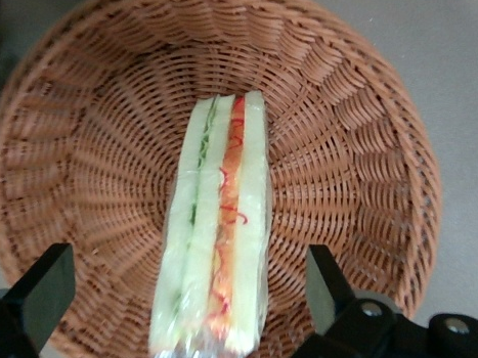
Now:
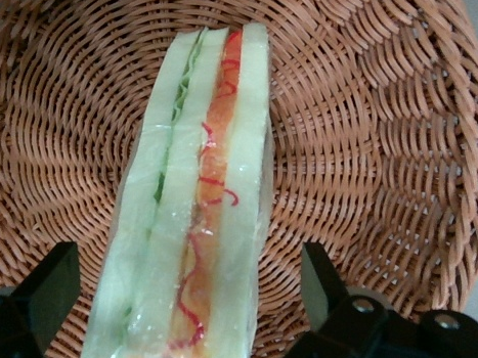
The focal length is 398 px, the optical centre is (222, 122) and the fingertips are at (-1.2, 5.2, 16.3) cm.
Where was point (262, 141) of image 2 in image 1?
[262, 178]
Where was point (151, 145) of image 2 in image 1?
[185, 185]
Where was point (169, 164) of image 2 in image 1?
[198, 198]
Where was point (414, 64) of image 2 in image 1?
[370, 114]
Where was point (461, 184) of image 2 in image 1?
[410, 200]
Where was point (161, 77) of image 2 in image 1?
[188, 135]
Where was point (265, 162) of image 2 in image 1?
[266, 192]
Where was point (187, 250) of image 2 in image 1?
[215, 255]
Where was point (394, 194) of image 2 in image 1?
[370, 211]
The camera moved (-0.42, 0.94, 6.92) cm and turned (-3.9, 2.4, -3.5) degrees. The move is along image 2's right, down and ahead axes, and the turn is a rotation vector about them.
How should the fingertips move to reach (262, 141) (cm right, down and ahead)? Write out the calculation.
Same point in image 1: (262, 178)
Lens distortion: small
Corrected for the turn = (262, 178) rotated by (3.9, -2.4, 3.5) degrees = (242, 152)
Parallax in x = 242 − 262 = -20 px
Pixels from centre = 242 − 222 = 20 px
Depth = (focal length × move right − pixels from centre × move ahead) / parallax = (398 × (-0.42) − 20 × 6.92) / (-20) = (-167.16 − 138.4) / (-20) = -305.56 / (-20) = 15.3 cm
Right of the camera = (x − centre x) × depth / focal length = (262 − 222) × 15.3 / 398 = 1.5 cm
Down from the camera = (y − centre y) × depth / focal length = (141 − 122) × 15.3 / 398 = 0.7 cm
From the fingertips = (right, down, depth) − fingertips = (1.5, 0.7, 15.3) − (-1.2, 5.2, 16.3) = (2.7, -4.5, -1.0) cm
If I closed now, would that point be between the fingertips? no
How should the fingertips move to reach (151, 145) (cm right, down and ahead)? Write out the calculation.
Same point in image 1: (185, 185)
Lens distortion: small, but the shift is too small to rely on once the turn is undone
Estimated depth ≈ 15.4 cm
Right of the camera = (x − centre x) × depth / focal length = (151 − 222) × 15.4 / 398 = -2.7 cm
Down from the camera = (y − centre y) × depth / focal length = (145 − 122) × 15.4 / 398 = 0.9 cm
From the fingertips = (right, down, depth) − fingertips = (-2.7, 0.9, 15.4) − (-1.2, 5.2, 16.3) = (-1.5, -4.3, -0.9) cm
If I closed now, would that point be between the fingertips? no
